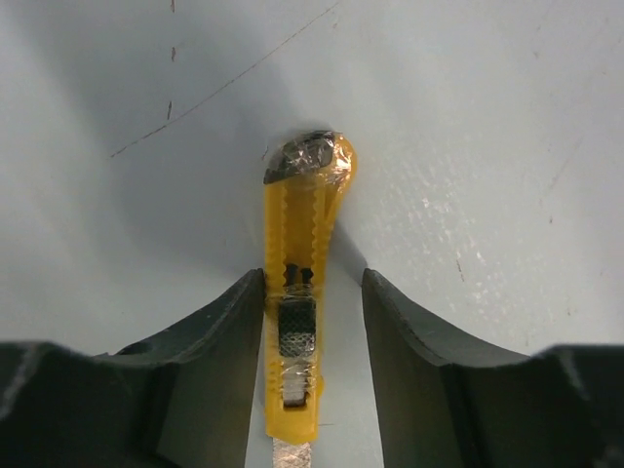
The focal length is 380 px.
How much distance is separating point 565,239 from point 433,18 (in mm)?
98

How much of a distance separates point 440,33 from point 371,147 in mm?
46

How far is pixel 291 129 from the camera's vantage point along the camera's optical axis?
14.0 centimetres

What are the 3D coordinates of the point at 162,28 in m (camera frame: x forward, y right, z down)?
(0.132, -0.054, -0.073)

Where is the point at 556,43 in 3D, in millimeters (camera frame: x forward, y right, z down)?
(134, 85, -69)

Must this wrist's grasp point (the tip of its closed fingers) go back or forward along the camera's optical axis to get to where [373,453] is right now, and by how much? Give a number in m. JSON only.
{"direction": "forward", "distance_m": 0.022}

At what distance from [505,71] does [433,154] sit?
3.8 centimetres

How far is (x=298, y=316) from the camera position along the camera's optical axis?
142mm

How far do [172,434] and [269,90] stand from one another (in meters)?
0.113

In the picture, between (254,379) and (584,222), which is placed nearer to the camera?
(254,379)

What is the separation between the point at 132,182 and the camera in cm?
14.4

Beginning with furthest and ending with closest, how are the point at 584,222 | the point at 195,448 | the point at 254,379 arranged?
the point at 584,222
the point at 254,379
the point at 195,448

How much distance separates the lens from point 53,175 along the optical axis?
0.143 metres

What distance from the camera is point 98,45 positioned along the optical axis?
0.436 feet

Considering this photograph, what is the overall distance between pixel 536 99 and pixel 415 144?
0.047 m

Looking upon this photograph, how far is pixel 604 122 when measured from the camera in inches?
5.51

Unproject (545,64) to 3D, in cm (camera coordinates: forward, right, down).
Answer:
(13.5, 8.2, -6.2)

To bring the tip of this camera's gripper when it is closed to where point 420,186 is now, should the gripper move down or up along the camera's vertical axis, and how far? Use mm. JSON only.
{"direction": "up", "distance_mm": 36}

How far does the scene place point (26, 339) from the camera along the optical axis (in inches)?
6.22

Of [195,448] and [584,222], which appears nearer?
[195,448]

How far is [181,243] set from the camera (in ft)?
0.490

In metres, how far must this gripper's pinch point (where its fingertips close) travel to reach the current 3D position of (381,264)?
0.028

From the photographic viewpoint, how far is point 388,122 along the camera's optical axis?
14.0 cm

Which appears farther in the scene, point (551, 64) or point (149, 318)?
point (149, 318)

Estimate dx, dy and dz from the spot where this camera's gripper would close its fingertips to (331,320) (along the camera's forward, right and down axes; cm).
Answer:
(0.7, 0.8, 1.7)

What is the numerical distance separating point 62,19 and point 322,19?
0.090 m

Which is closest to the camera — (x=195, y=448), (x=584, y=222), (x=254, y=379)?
(x=195, y=448)
